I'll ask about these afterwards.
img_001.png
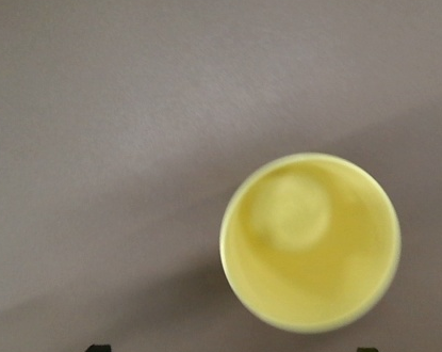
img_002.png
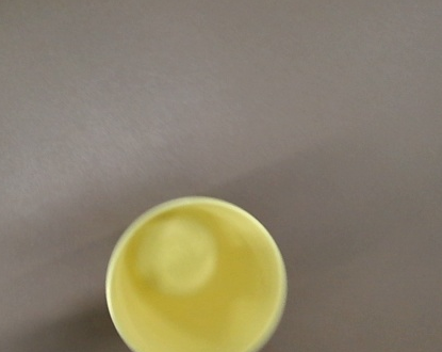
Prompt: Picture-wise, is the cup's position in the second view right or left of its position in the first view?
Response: left

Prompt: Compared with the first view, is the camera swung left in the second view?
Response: no

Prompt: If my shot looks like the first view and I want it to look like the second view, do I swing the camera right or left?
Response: right

